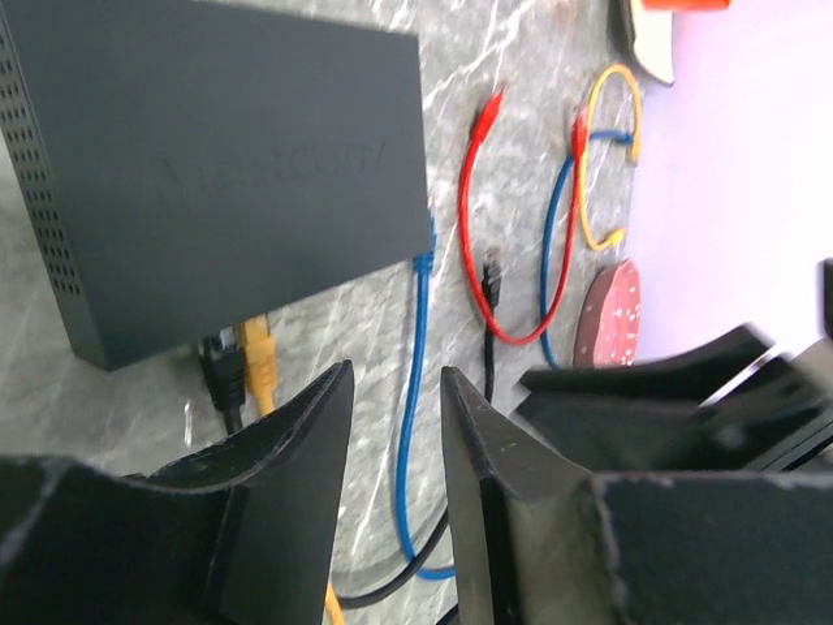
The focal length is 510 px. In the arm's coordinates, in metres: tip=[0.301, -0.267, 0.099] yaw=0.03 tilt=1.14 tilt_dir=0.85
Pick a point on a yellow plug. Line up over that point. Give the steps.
Yellow plug: pixel (255, 339)
Where the gripper would land: (248, 346)
Error right in the image ≈ 0.003 m
Error up in the image ≈ 0.002 m
Image right, in the arm's axes = (cos(yaw), sin(yaw)) = (cos(0.03), sin(0.03)) = (1.000, 0.030)
Image up, in the arm's axes = (-sin(yaw), cos(yaw)) = (-0.030, 1.000)
Move = error right * image right + error up * image up = 0.003 * (1.000, 0.030) + 0.002 * (-0.030, 1.000) = (0.003, 0.002) m
Goal = tip + move = (0.301, -0.267) + (0.003, 0.002) = (0.304, -0.265) m
Length of the move = sqrt(0.003^2 + 0.002^2) = 0.004 m
Lined up to begin with (within 0.02 m)? 0.004 < 0.02, so yes
